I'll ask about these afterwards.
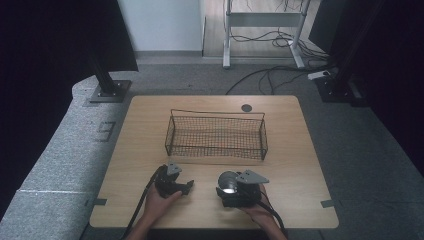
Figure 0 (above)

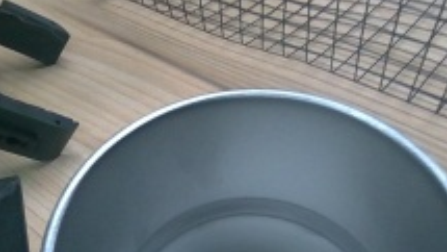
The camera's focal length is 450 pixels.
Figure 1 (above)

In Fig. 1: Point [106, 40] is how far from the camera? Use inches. 11.2 in
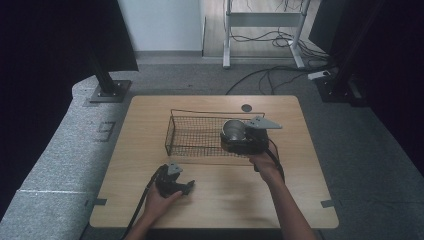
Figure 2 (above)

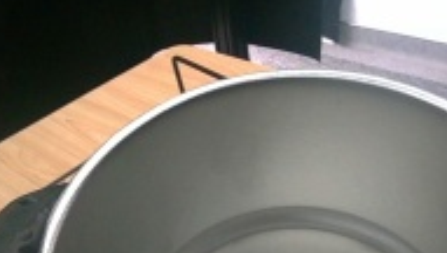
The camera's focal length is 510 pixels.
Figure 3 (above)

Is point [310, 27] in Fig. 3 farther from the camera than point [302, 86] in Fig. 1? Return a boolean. true
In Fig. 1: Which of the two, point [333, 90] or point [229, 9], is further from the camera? point [229, 9]
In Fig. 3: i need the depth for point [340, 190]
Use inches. 4.1 in
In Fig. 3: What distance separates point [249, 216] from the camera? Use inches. 4.2 in
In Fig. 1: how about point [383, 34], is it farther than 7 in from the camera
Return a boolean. true
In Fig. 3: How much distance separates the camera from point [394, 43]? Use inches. 77.9 in
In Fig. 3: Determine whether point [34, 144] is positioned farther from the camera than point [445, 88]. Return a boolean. false
